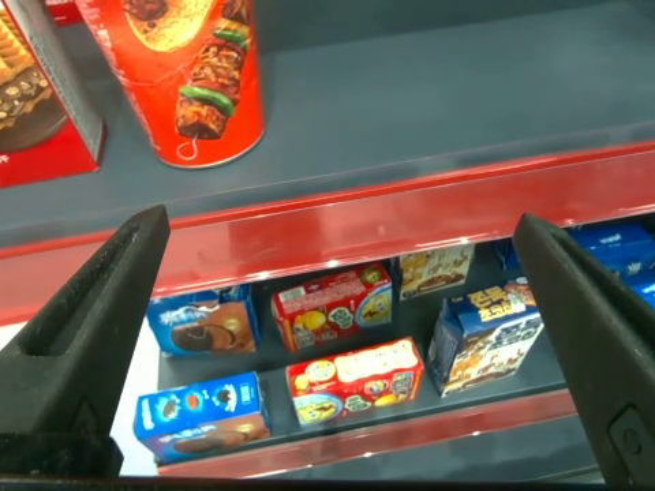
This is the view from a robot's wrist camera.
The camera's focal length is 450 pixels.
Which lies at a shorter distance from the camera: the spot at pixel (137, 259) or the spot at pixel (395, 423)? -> The spot at pixel (137, 259)
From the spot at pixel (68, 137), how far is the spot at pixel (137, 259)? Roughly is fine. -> Approx. 0.15 m
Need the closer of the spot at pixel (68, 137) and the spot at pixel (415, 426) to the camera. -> The spot at pixel (68, 137)
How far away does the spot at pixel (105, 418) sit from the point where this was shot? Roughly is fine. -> Approx. 0.09 m
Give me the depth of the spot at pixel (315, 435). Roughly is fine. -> Approx. 0.50 m
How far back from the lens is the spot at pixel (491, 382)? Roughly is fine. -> Approx. 0.54 m
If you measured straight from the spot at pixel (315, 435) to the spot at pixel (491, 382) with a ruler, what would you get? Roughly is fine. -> Approx. 0.22 m
